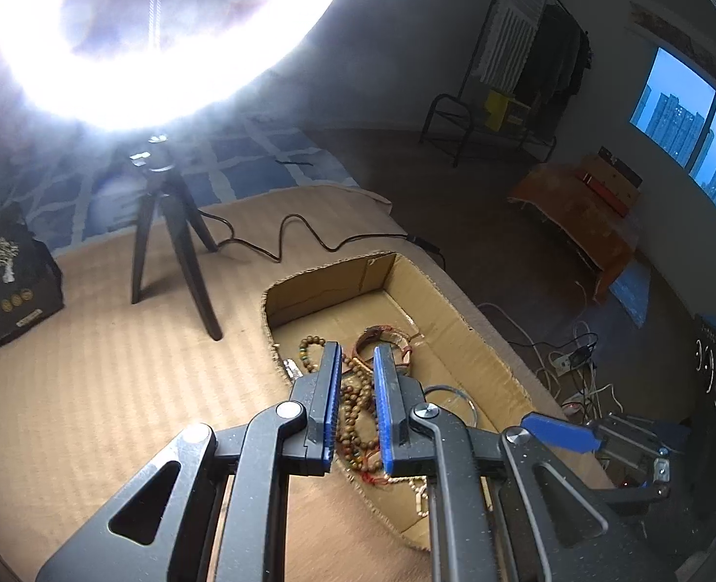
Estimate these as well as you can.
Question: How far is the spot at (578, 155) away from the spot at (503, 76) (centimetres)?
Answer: It's about 129.0 cm.

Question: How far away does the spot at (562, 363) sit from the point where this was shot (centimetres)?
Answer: 76.7 cm.

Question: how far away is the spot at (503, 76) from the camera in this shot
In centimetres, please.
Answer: The depth is 136.3 cm.

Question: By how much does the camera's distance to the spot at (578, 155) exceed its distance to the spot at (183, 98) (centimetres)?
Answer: Roughly 184.1 cm farther from the camera.

